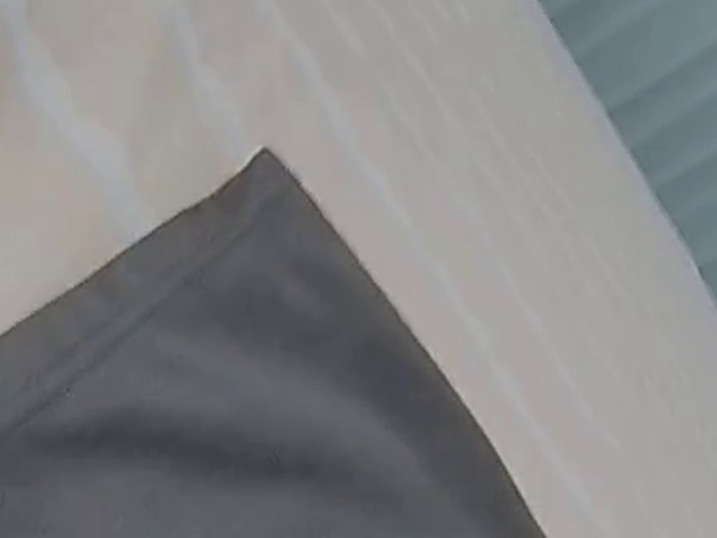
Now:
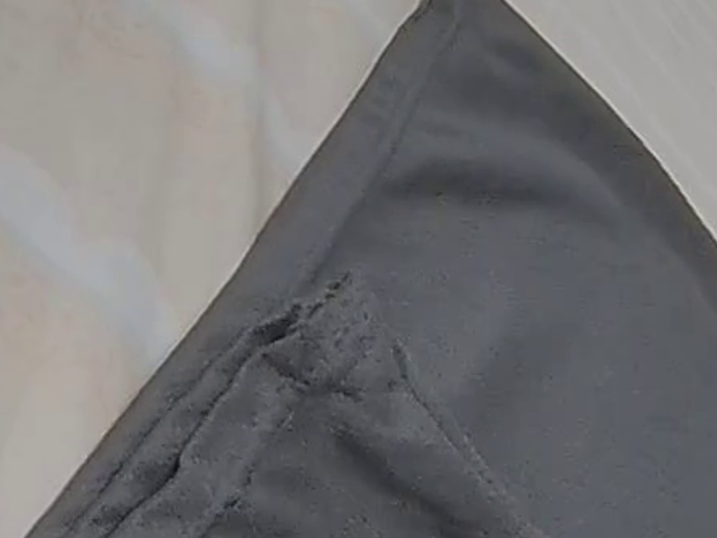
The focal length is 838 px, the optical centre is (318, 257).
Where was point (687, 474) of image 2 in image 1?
out of view
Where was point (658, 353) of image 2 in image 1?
out of view
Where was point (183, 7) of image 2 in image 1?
out of view
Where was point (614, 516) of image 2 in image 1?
out of view
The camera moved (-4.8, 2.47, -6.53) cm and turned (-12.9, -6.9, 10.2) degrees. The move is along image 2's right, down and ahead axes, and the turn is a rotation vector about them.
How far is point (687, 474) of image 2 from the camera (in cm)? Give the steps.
In image 1: out of view, so can't triangulate
Estimated depth ~ 26.0 cm
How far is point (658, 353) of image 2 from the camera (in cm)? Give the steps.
In image 1: out of view, so can't triangulate
Estimated depth ~ 28.4 cm
